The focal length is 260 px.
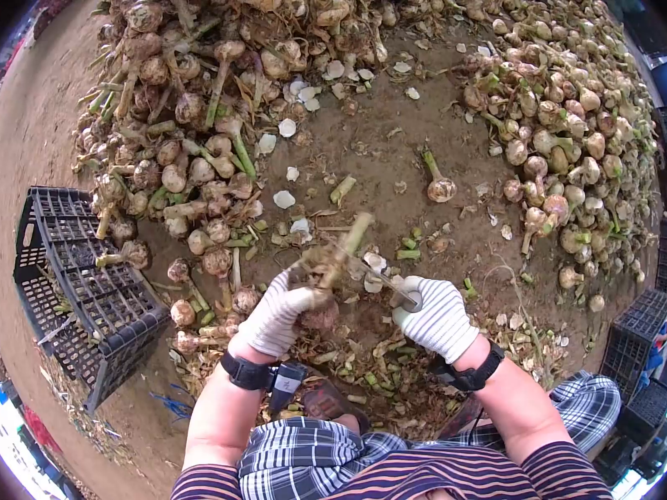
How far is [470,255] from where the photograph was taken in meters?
0.458

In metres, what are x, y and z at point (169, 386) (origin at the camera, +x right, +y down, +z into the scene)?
(-0.427, 0.350, 0.496)

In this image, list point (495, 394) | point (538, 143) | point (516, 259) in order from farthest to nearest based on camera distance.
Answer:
point (516, 259), point (538, 143), point (495, 394)

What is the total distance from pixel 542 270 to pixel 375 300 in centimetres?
42.5

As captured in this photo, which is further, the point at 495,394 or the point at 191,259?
the point at 191,259

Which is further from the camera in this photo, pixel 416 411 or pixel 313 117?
pixel 416 411

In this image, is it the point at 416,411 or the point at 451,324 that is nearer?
the point at 451,324

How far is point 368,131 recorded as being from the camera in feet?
1.412

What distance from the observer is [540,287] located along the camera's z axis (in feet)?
1.535

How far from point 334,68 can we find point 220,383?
51.8 cm

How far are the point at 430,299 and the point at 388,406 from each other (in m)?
0.367

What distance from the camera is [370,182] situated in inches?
17.23

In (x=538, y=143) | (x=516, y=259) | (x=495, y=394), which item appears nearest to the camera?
(x=495, y=394)

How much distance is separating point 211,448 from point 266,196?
15.93 inches

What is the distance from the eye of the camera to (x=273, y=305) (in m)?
0.263

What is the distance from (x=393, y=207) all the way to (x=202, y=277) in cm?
38.8

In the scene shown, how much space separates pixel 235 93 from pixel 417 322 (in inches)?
16.62

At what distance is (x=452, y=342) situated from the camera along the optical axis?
10.09 inches

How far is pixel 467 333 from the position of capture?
0.846ft

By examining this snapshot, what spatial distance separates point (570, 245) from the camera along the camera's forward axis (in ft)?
1.362

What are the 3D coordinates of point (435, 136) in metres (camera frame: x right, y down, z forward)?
(0.192, -0.216, 0.426)

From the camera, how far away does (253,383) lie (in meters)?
0.262

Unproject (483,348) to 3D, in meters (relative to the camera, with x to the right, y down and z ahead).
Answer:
(0.173, 0.114, 0.245)
